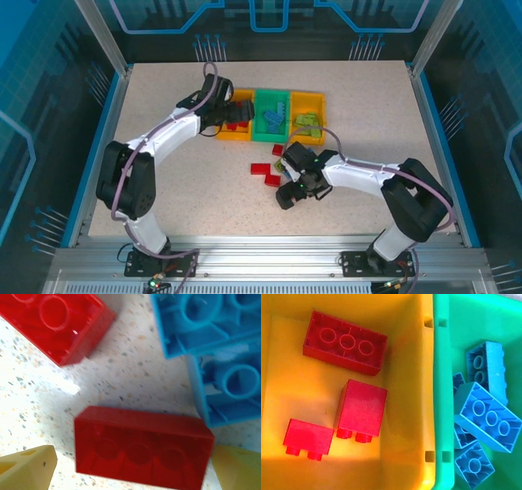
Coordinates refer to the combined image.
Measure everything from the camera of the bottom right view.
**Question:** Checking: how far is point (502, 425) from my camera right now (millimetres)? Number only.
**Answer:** 221

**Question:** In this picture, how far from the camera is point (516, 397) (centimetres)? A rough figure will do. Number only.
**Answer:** 24

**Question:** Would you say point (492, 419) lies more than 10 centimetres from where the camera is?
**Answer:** yes

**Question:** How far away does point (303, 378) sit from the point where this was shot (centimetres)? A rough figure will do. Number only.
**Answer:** 21

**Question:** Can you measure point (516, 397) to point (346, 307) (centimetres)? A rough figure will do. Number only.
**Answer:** 17

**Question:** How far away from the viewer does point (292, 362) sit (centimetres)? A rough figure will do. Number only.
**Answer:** 21

